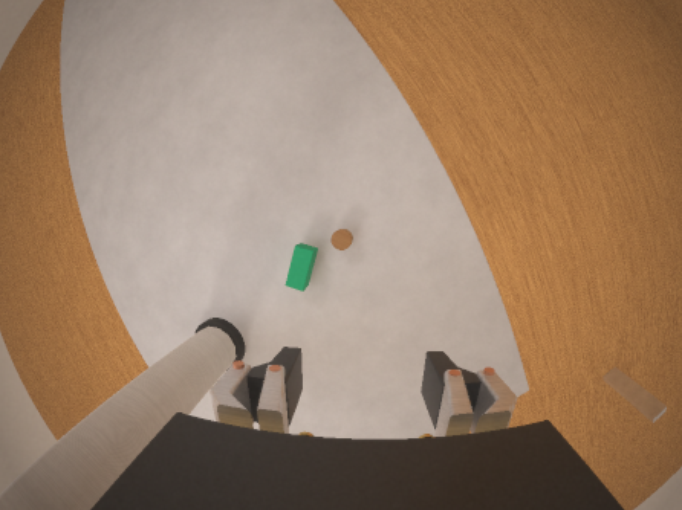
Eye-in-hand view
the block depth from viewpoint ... 14 inches.
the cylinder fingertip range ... 10 inches.
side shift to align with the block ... Left by 3 inches.
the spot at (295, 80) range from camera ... 14 inches.
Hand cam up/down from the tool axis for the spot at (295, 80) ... Up.
